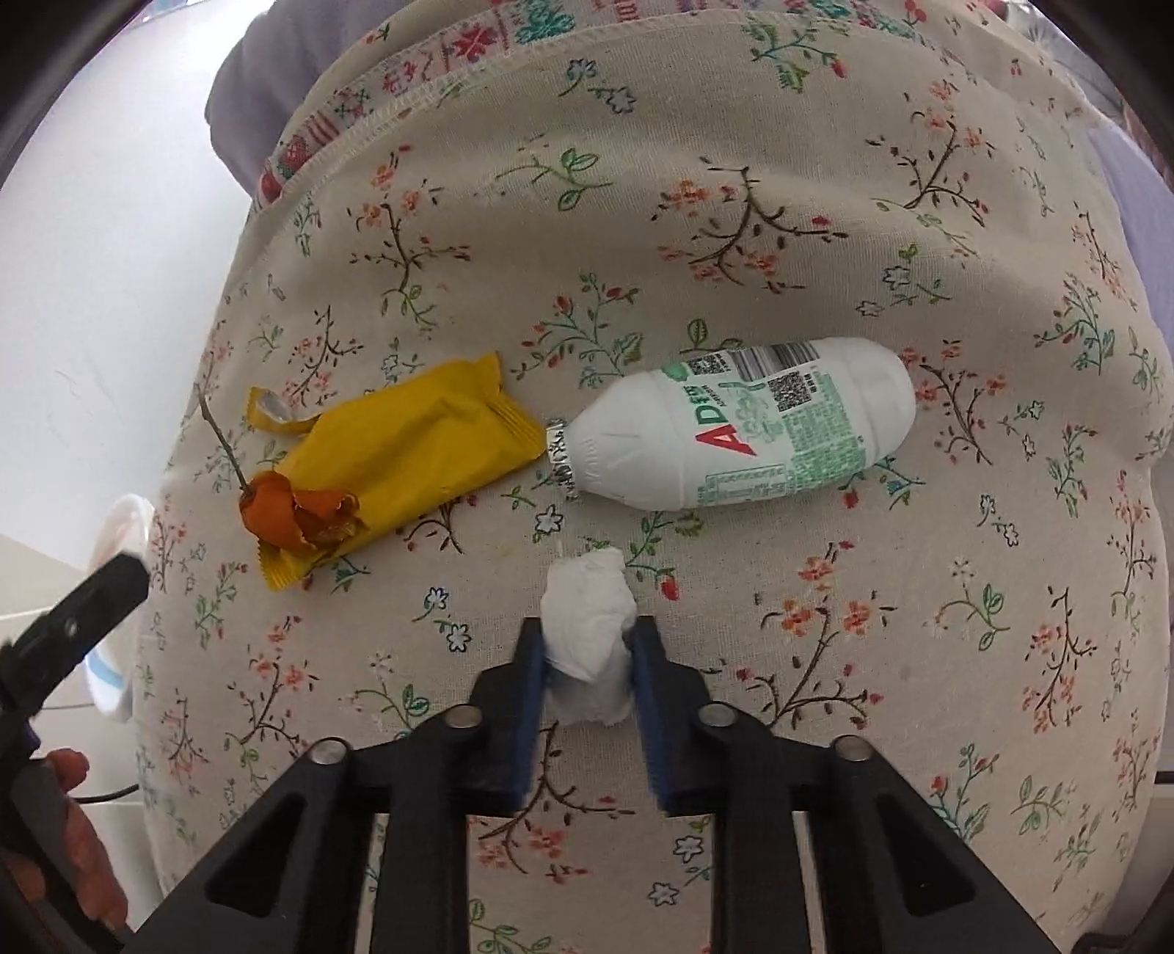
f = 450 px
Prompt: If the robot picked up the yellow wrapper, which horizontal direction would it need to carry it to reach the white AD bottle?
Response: right

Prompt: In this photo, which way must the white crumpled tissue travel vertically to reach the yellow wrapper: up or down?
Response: up

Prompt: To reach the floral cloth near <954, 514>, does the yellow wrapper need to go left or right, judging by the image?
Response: right

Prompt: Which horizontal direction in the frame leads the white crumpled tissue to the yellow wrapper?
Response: left

